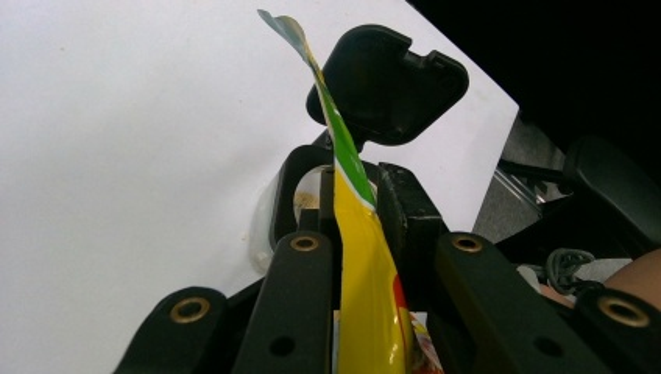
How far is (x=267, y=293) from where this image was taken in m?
0.061

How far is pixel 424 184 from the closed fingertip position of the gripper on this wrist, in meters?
0.251

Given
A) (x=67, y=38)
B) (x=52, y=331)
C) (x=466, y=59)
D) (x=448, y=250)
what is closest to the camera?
(x=448, y=250)

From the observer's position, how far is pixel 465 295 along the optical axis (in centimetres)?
6.2

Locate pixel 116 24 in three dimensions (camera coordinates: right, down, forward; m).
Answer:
(-0.172, -0.131, 0.270)

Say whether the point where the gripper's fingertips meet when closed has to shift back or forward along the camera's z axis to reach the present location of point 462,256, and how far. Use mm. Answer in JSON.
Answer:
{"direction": "back", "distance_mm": 41}

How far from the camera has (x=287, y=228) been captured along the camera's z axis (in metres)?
0.191

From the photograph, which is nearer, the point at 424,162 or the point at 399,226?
the point at 399,226

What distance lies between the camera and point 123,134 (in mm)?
247

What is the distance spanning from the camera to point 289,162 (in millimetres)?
204

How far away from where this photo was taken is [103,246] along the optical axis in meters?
0.221

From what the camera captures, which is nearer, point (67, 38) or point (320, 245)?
point (320, 245)

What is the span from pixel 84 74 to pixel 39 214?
0.108m

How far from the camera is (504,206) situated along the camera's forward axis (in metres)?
1.351

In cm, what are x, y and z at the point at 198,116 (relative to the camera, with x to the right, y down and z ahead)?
(-10.7, -5.8, 27.4)

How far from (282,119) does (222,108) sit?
0.173ft

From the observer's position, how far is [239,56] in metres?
0.306

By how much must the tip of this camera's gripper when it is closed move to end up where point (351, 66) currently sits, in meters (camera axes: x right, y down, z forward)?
(0.001, -0.063, 0.059)

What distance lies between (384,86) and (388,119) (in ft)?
0.089

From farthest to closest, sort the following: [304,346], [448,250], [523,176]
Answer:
[523,176] > [448,250] > [304,346]

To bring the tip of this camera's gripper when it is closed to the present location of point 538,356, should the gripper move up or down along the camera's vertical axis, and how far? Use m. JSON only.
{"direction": "down", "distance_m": 0.022}

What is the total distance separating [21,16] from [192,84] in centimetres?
12.1

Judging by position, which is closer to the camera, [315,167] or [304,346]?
[304,346]

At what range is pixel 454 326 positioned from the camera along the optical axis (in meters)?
0.072

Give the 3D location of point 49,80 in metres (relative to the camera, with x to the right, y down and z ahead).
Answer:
(-0.200, -0.076, 0.238)

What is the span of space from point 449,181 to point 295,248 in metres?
0.317
